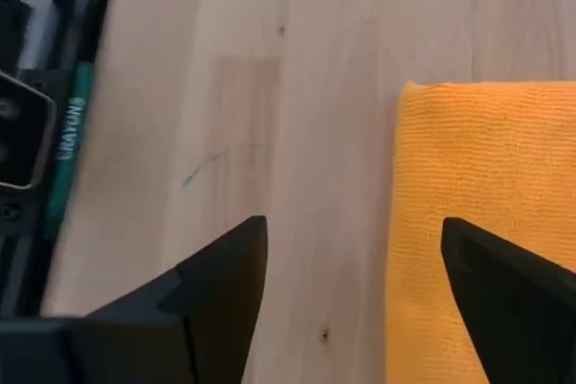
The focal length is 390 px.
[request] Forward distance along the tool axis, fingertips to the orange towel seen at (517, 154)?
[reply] roughly 4.9 centimeters
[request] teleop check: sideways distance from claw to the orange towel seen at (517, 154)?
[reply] 6.4 centimeters to the right
